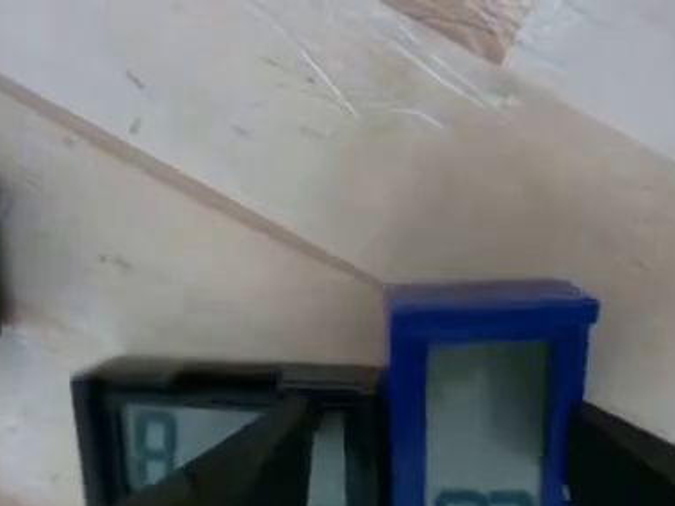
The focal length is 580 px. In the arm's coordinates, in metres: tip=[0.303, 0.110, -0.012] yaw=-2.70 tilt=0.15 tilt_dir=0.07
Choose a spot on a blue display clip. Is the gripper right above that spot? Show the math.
Blue display clip: pixel (487, 337)
Going straight down, the gripper lands at: (439, 421)
Offset right in the picture ≈ 0.007 m
Offset up in the picture ≈ 0.022 m
Picture right, in the arm's axes = (cos(yaw), sin(yaw)) = (cos(-2.70), sin(-2.70)) = (-0.904, -0.427)
Picture up, in the arm's axes = (-sin(yaw), cos(yaw)) = (0.427, -0.904)
Move = offset right × picture right + offset up × picture up = 0.007 × (-0.904, -0.427) + 0.022 × (0.427, -0.904) = (0.003, -0.023) m
Target = tip + move = (0.303, 0.110) + (0.003, -0.023) = (0.306, 0.087) m
Distance to move = √(0.003² + (-0.023)²) = 0.023 m
Lined up (within 0.02 m)? 0.023 ≥ 0.02, so no
